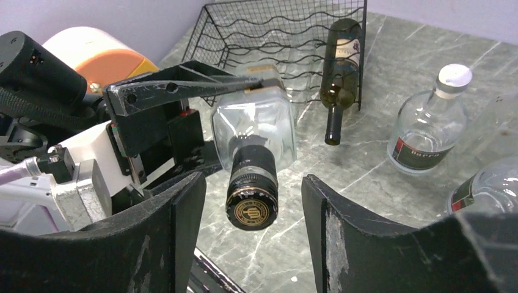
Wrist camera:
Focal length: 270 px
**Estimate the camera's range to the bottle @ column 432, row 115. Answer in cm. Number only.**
36.3

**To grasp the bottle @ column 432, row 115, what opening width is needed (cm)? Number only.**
8.6

